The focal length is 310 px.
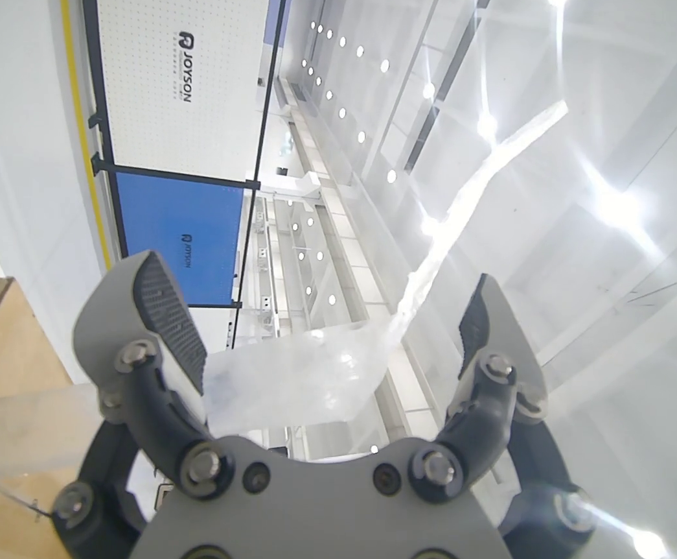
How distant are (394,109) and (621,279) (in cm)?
475.5

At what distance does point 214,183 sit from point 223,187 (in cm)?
7.0

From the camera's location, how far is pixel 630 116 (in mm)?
2975

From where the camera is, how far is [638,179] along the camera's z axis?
9.754 ft

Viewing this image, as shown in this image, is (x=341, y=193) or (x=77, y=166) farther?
(x=341, y=193)

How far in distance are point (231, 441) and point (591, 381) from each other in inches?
167.40

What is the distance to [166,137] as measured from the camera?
6.569ft

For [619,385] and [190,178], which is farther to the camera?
[619,385]

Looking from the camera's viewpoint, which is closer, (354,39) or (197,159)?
(197,159)

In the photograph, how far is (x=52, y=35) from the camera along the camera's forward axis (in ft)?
4.258

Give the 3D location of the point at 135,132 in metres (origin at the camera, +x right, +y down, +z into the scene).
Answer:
(-1.379, -0.996, 1.930)

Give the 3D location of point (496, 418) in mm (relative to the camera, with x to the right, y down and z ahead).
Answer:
(37, 32, 75)

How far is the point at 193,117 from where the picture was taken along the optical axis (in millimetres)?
1953

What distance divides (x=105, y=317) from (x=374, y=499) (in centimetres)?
7.9

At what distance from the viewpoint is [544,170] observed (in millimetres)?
3801

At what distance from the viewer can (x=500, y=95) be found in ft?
13.784

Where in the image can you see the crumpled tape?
[287, 377]

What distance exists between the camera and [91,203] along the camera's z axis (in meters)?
2.054
